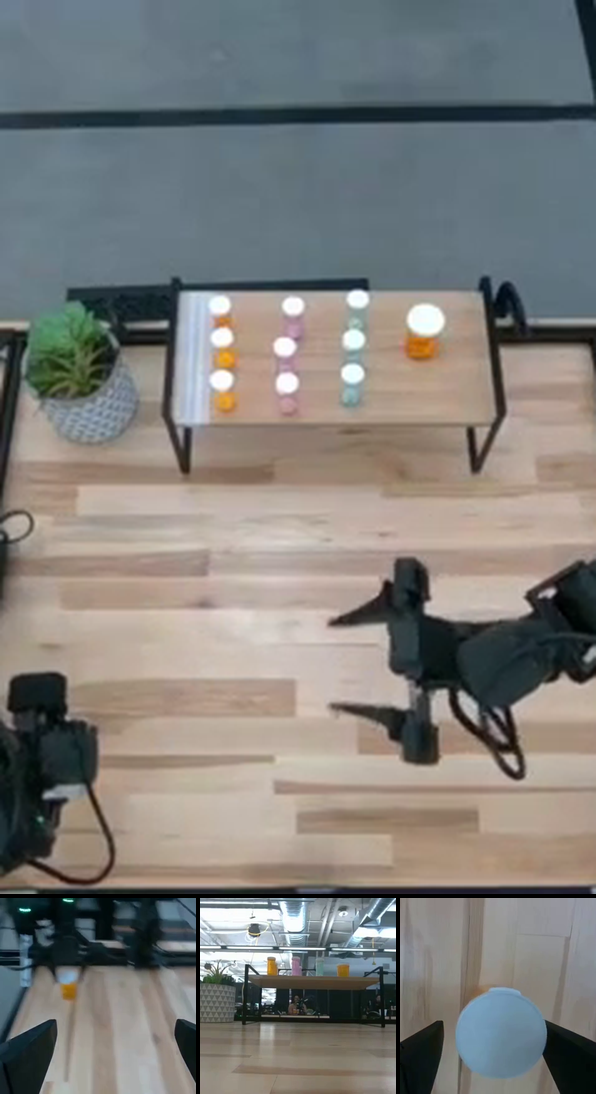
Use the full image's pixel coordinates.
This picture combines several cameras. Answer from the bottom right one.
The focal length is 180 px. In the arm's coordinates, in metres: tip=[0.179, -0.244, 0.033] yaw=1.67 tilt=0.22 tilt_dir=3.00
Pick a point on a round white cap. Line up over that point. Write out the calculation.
Round white cap: at (501, 1032)
Where the gripper would land: (490, 1028)
Offset right in the image: about 0.002 m
Offset up in the image: about 0.005 m (as if seen from straight overhead; perspective puts the point's pixel below the landing spot)
Image right, in the arm's axes = (cos(yaw), sin(yaw)) = (cos(1.67), sin(1.67)) = (-0.099, 0.995)
Image up, in the arm's axes = (-sin(yaw), cos(yaw)) = (-0.995, -0.099)
Move = offset right * image right + offset up * image up = 0.002 * (-0.099, 0.995) + 0.005 * (-0.995, -0.099) = (-0.005, 0.001) m
New position = tip + move = (0.179, -0.244) + (-0.005, 0.001) = (0.174, -0.243) m
Distance to move = sqrt((-0.005)^2 + 0.001^2) = 0.005 m
Lined up to begin with (within 0.02 m)? 0.005 < 0.02, so yes
